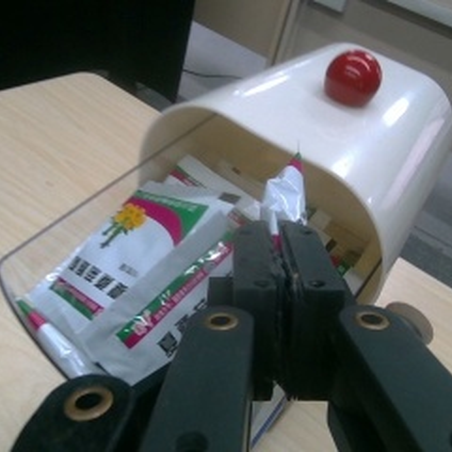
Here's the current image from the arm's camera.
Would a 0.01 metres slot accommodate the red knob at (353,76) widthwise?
no
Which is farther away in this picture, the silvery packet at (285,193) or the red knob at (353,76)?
the red knob
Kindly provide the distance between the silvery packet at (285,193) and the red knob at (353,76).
0.083 metres
